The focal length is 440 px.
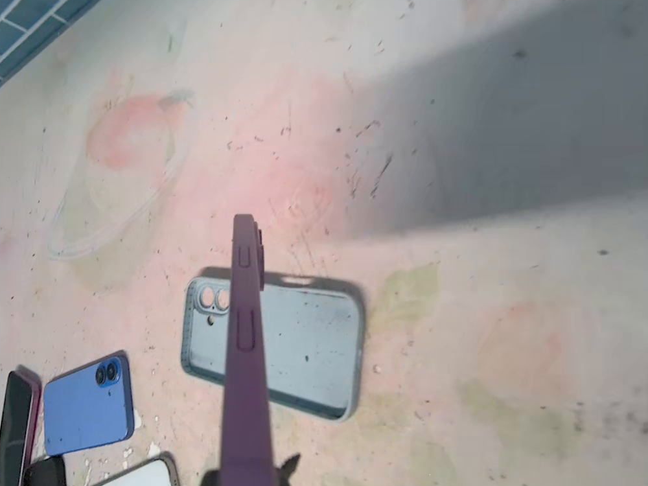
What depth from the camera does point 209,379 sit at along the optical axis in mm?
332

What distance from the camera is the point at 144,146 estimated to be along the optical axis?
415mm

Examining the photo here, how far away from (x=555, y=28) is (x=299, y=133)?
0.510 feet

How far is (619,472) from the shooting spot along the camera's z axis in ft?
0.71

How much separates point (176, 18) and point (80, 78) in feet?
0.59

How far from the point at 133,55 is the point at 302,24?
22.3 centimetres

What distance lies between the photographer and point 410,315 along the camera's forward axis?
0.27 meters

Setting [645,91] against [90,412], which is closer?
[645,91]

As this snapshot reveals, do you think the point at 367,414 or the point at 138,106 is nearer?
the point at 367,414

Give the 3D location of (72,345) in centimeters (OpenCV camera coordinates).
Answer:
(-27.2, 10.5, 43.1)

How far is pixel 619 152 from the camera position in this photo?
0.23m

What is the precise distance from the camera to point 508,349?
0.798 ft

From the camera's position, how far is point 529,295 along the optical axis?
0.796 feet

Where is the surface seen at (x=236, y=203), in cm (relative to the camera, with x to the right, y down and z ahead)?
(-7.1, -2.9, 34.5)

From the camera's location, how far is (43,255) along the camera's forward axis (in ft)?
1.60

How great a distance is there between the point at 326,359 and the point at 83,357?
0.935 feet

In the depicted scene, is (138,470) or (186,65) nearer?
(138,470)

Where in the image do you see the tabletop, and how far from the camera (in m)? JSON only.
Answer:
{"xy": [482, 373], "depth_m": 0.247}
